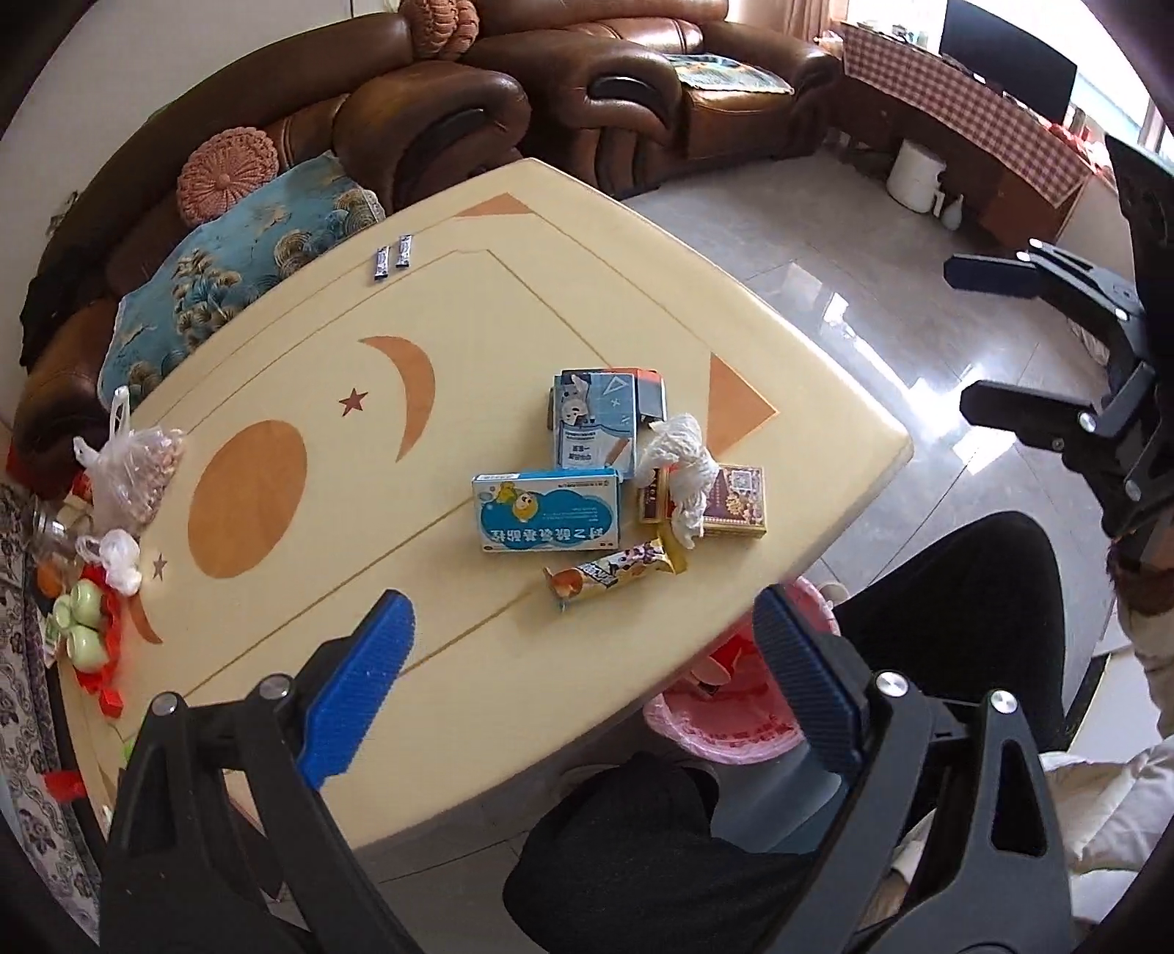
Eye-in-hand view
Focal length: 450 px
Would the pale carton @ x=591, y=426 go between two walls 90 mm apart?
yes
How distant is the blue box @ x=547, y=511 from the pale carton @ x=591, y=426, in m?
0.073 m
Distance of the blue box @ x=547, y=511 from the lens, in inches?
13.3 in
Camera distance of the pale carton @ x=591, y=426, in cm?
34.8 cm
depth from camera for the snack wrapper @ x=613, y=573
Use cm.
32.7 cm
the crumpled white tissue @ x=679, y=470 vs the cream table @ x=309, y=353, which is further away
the cream table
